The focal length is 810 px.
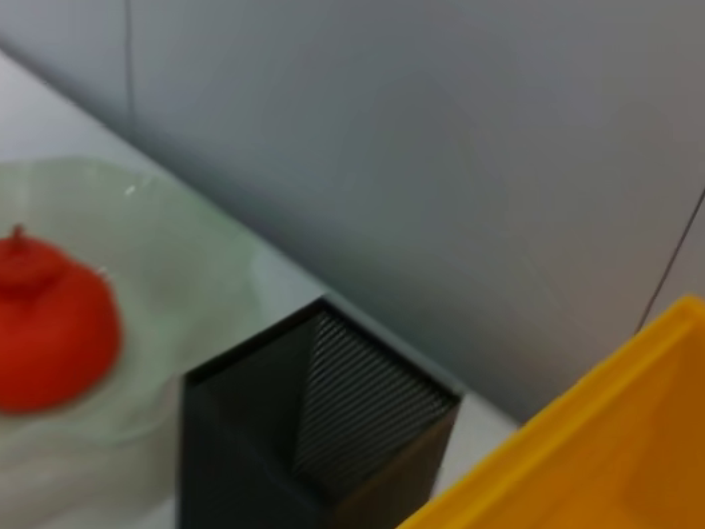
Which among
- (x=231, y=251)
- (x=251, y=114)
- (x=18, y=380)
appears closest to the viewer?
(x=18, y=380)

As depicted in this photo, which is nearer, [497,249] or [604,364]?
[604,364]

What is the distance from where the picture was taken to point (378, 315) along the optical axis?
507 millimetres

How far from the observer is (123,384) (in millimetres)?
409

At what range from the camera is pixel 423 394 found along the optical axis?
30.3 centimetres

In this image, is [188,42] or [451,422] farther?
[188,42]

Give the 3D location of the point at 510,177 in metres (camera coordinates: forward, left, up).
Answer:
(0.402, -0.079, 0.043)

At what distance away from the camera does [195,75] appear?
540mm

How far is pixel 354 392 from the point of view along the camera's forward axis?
32.8 centimetres

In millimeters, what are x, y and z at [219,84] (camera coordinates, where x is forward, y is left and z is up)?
(527, 86, 116)

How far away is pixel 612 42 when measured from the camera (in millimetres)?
342

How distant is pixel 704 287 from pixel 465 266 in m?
0.128

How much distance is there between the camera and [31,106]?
627 millimetres

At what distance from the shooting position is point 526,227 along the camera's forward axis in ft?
1.338

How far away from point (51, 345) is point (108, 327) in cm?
3.0

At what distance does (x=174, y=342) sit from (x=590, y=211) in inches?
8.75

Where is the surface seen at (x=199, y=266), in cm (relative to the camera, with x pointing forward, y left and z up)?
(44.4, 8.4, -0.1)

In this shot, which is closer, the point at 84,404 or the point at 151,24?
the point at 84,404

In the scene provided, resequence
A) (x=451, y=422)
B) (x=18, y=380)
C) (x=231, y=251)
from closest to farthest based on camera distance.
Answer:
(x=451, y=422), (x=18, y=380), (x=231, y=251)

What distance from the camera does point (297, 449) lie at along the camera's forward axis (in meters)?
0.363

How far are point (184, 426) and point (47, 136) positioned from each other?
38.0cm

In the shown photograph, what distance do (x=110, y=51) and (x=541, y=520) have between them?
1.507 ft

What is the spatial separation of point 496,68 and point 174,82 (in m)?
0.261
